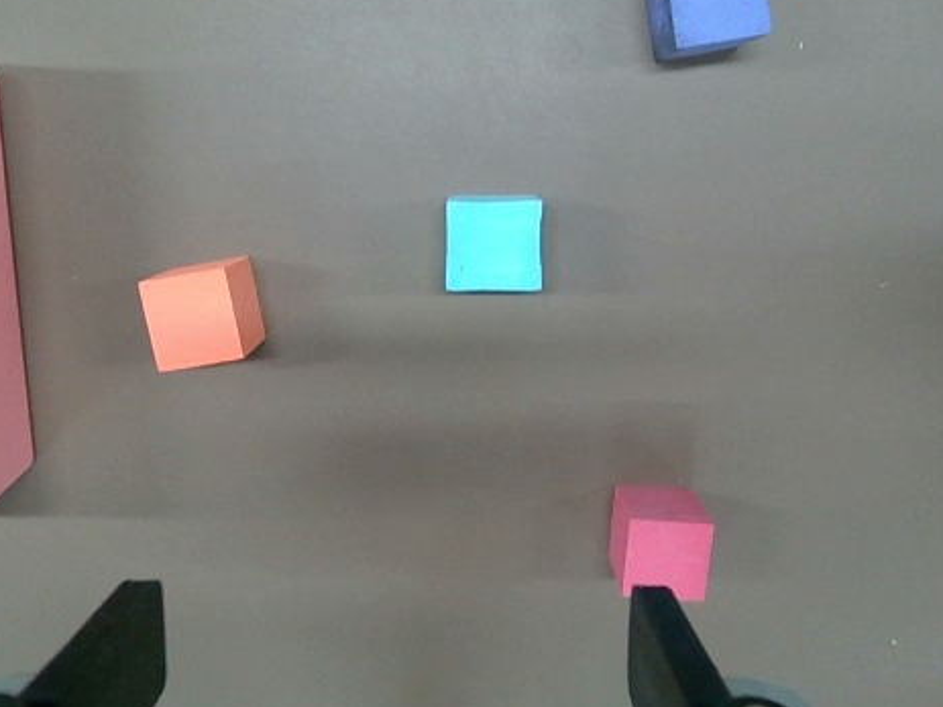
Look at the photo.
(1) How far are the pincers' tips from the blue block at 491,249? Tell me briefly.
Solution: Roughly 35.3 cm.
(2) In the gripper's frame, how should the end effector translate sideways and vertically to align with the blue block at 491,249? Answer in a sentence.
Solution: The gripper should go 3.6 cm right and 6.7 cm up.
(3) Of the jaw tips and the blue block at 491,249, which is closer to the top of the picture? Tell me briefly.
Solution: The blue block at 491,249 is closer to the top edge than the jaw tips.
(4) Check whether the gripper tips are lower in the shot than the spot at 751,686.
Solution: No.
